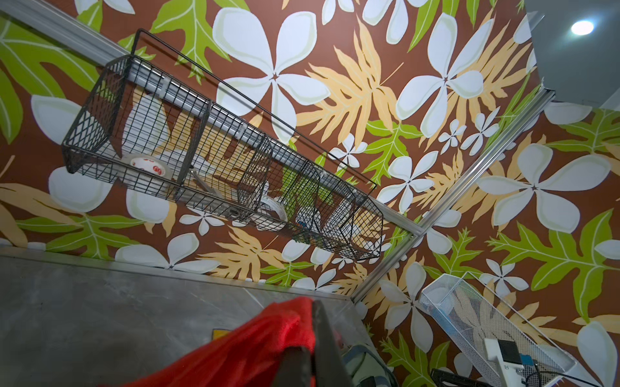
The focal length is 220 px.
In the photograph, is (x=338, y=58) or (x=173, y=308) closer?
(x=338, y=58)

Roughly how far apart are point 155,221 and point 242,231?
19.3 centimetres

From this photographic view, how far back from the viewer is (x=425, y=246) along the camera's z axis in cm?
81.5

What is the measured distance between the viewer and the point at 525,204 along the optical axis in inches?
24.99

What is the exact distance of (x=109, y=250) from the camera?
48.0 centimetres

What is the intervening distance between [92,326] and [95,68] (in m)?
0.40

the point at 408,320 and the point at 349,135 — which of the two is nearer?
the point at 349,135

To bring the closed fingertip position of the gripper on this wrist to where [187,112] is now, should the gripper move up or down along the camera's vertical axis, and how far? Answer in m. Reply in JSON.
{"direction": "up", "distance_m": 0.182}

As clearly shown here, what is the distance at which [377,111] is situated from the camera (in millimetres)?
512

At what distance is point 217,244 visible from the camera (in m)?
0.57

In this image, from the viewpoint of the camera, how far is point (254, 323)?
8.4 cm

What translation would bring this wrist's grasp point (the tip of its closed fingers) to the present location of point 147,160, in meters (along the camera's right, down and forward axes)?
(-0.252, -0.096, 0.245)

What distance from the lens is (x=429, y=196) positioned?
0.77 m

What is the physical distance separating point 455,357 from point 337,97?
2.531 ft

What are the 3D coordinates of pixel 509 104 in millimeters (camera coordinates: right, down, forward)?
(609, -246, 657)

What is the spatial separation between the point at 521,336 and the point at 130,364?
0.87 m

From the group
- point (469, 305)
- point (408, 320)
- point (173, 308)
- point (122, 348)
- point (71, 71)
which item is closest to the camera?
point (71, 71)

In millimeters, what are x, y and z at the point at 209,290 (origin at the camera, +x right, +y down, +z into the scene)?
(-257, 240, 560)

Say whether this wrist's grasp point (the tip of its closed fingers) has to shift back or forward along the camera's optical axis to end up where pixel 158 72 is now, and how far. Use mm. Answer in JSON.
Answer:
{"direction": "forward", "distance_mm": 234}

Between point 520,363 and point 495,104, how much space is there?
608mm

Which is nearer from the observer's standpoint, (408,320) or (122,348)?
(122,348)

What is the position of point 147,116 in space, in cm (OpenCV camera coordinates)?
(-27.6, -12.0, 37.1)

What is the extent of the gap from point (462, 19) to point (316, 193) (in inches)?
18.72

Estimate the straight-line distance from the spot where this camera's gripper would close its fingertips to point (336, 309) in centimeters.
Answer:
80.3

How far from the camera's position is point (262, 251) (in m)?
0.64

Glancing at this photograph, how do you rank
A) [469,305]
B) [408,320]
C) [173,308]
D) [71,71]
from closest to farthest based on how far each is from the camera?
[71,71] → [173,308] → [469,305] → [408,320]

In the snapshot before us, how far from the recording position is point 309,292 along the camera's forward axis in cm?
79.6
